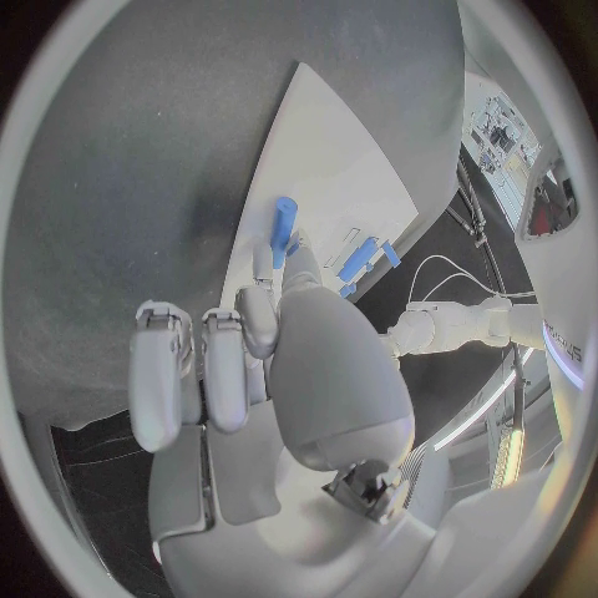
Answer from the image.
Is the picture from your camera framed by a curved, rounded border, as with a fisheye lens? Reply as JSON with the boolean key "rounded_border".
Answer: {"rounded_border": true}
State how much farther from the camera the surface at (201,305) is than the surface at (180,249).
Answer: By about 5.8 cm.
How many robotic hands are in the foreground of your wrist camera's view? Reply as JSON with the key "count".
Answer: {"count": 1}
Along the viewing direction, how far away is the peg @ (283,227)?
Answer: 10.6 cm, roughly.
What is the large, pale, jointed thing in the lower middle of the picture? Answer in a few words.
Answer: A robotic hand
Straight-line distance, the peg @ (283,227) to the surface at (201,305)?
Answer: Around 10.4 cm.
